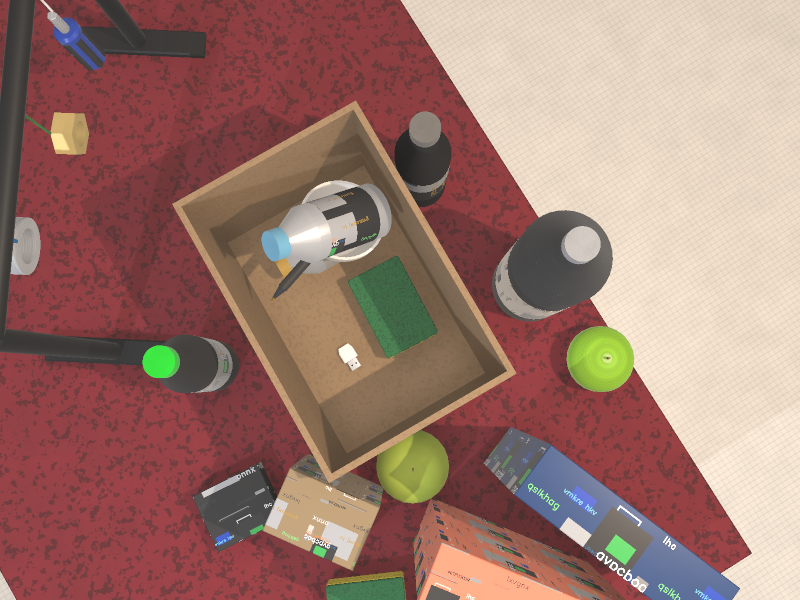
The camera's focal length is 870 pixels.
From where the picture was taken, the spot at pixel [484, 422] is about 1019 millimetres away.
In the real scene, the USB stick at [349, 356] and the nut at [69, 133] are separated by 392 millimetres, point to point.
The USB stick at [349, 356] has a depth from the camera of 1016 millimetres.
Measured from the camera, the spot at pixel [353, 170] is 1041 millimetres away.
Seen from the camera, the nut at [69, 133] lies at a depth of 812 millimetres.
